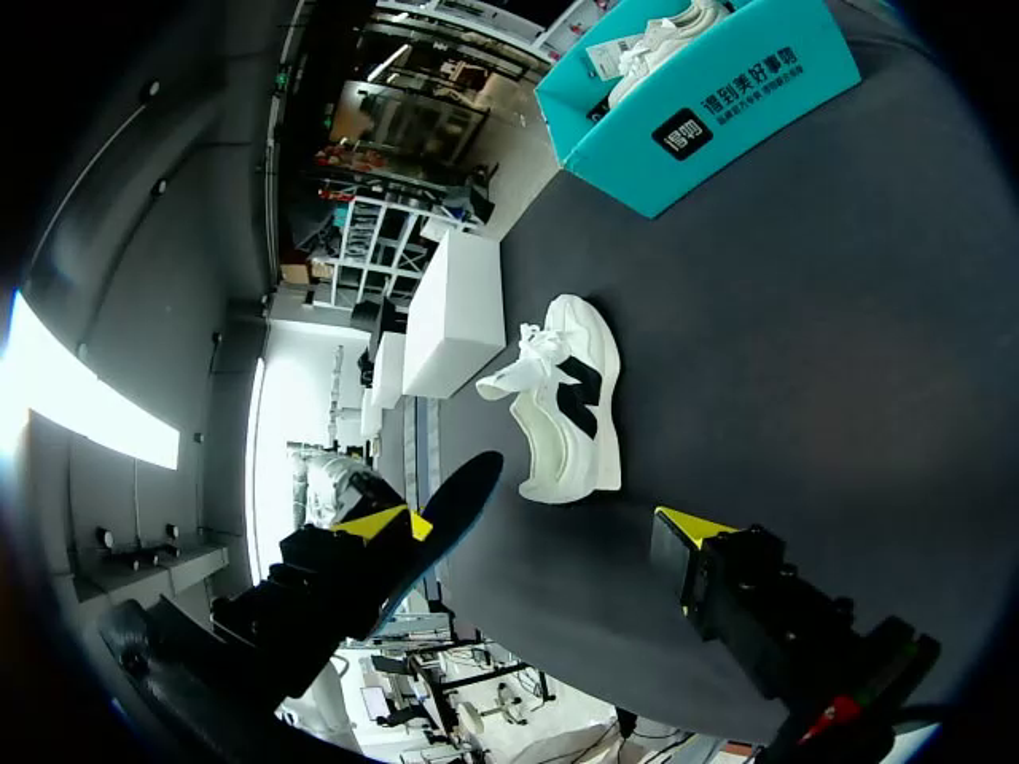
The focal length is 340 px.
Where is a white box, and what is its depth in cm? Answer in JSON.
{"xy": [454, 319], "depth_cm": 64.8}
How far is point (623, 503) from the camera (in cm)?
39.7
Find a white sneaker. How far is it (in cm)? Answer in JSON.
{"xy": [564, 374], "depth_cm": 41.0}
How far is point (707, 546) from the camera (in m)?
0.069
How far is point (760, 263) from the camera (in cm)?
26.5
